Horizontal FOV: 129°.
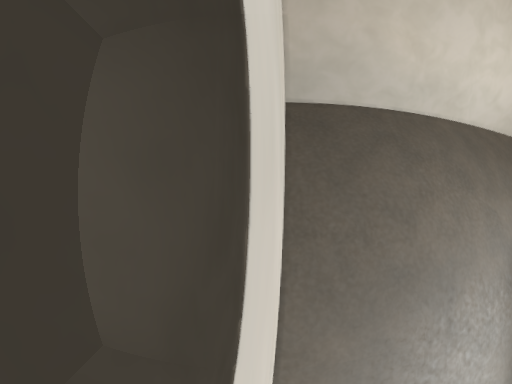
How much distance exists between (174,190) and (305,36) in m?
2.495

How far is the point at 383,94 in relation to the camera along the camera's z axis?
7.977 ft

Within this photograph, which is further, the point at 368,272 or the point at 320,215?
the point at 320,215

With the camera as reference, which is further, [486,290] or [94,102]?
[486,290]

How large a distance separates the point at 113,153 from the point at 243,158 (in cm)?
66.4

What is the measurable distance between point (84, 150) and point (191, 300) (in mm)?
312

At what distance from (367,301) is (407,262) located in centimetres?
46.8

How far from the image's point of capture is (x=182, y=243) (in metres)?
0.333

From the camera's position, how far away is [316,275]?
1.478 meters

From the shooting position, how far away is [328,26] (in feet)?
6.177

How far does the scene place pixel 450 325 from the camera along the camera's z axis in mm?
1049

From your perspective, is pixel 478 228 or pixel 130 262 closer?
pixel 130 262

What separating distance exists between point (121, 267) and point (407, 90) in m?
3.295

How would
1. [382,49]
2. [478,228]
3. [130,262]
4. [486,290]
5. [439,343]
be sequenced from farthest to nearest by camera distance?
[382,49] > [478,228] > [486,290] > [439,343] > [130,262]

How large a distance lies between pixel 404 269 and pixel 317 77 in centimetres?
225.1

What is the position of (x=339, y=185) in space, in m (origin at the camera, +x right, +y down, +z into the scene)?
(0.740, -0.058, 1.918)

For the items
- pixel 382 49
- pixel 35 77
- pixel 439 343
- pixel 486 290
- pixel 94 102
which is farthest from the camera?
pixel 382 49

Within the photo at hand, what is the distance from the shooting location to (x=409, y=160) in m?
2.026

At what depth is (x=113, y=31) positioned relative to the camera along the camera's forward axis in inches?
5.66

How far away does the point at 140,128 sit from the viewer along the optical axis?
0.217 metres

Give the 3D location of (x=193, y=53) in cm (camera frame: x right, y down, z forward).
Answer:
(-10.7, -23.7, 32.8)

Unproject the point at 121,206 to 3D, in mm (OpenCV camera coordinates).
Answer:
(-130, 14, 193)

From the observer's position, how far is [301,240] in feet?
5.414
